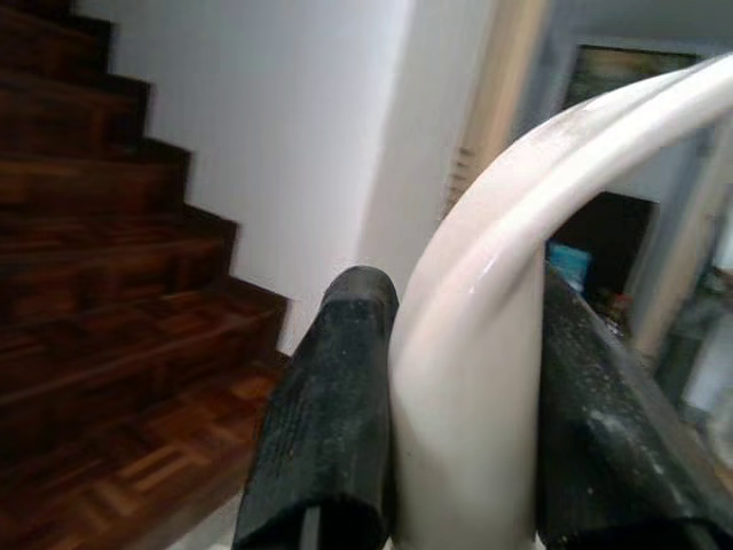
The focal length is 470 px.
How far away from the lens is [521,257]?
5.6 cm

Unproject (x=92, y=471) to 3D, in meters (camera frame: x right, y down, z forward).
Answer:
(-0.484, 0.360, 0.834)

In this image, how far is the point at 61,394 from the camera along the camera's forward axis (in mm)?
825

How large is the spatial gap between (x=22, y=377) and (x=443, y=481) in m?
0.973

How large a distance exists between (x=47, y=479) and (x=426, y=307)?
0.998 metres

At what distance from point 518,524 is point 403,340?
0.028m

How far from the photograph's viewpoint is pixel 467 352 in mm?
58

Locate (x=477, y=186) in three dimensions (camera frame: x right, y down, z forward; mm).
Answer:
(16, -12, 67)

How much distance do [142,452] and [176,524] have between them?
144 mm

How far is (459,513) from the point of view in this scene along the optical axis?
0.199 ft

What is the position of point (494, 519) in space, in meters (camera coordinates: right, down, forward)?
(0.016, 0.032, 0.061)

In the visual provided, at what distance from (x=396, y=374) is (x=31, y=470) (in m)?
1.003

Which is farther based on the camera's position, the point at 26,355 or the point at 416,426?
the point at 26,355

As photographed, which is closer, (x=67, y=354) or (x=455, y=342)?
(x=455, y=342)

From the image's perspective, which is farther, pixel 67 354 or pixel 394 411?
pixel 67 354

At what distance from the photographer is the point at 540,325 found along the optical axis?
0.199 ft

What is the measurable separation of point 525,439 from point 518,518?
1.1 centimetres

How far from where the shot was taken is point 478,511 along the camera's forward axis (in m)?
0.060

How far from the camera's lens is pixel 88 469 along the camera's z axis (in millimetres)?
836

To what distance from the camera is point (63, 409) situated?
2.742 ft

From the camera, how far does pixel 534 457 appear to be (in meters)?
0.061
